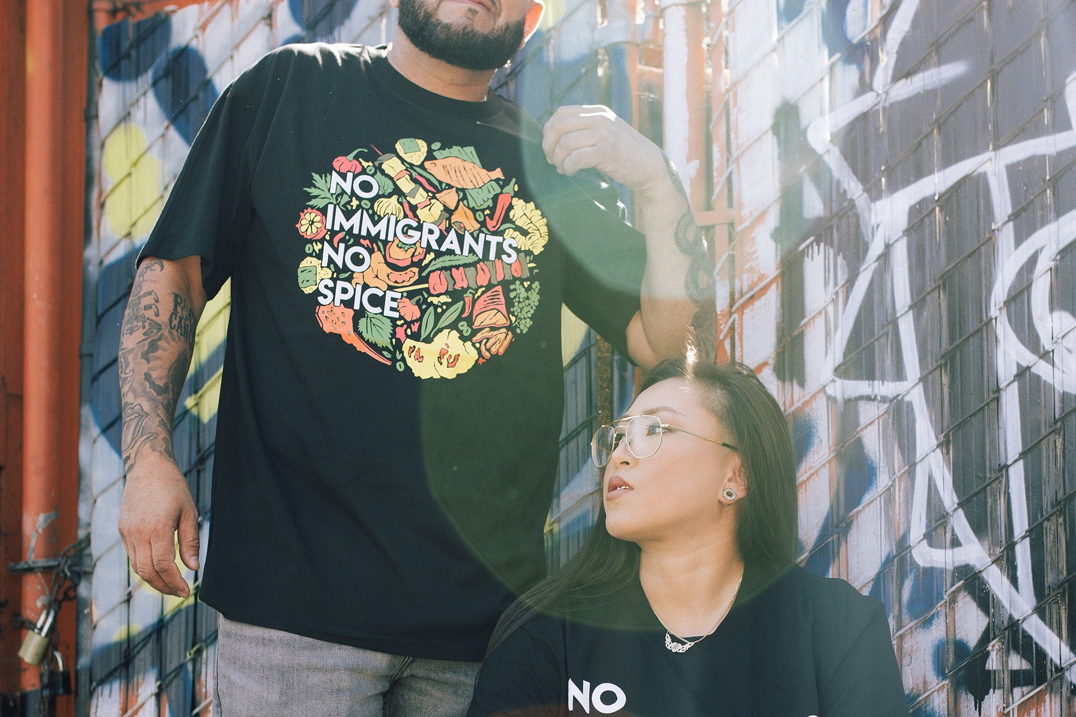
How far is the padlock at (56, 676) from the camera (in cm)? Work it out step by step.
Edge pixels: (54, 646), (54, 699)
Actual span: about 16.0 cm
Span in pixels = 699 - 646 = 53 px
Focal length: about 1010 px
Depth = focal length * actual span / span in pixels = 1010 * 16.0 / 53 = 304.9 cm
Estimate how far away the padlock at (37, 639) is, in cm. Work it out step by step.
Edge pixels: (53, 606), (27, 662)
Actual span: about 18.3 cm
Span in pixels = sqrt((53 - 27)^2 + (662 - 606)^2) = 62 px
Depth = focal length * actual span / span in pixels = 1010 * 18.3 / 62 = 298.1 cm
